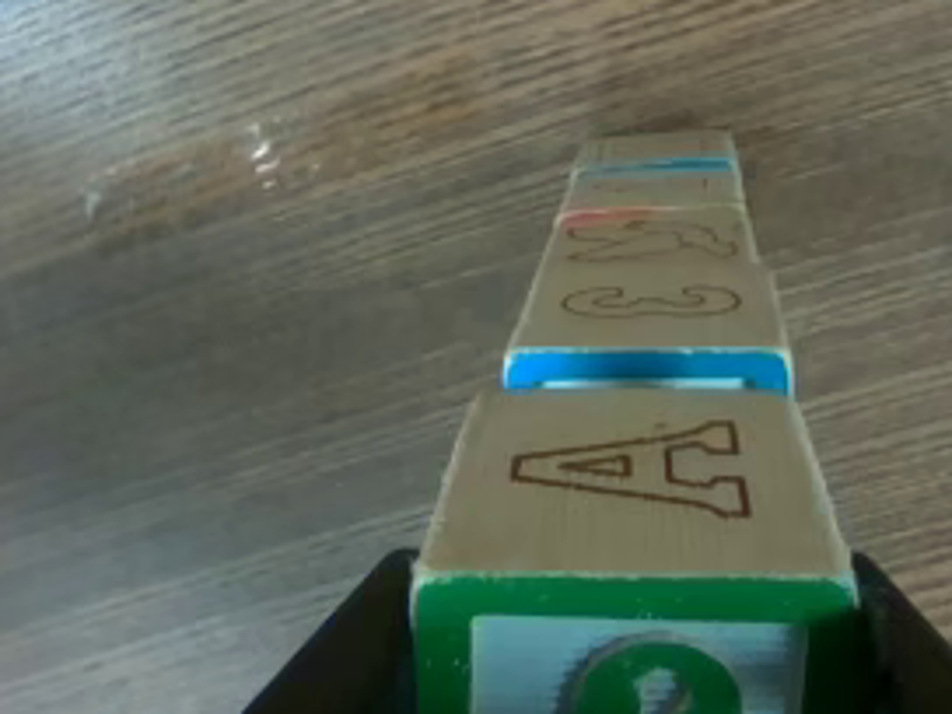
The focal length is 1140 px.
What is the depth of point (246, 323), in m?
0.246
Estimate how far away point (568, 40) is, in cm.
22.9
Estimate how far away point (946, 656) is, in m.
0.073
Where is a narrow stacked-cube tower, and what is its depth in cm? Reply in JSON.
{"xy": [631, 593], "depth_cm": 7.5}
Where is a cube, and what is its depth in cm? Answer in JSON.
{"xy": [656, 313], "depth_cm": 12.4}
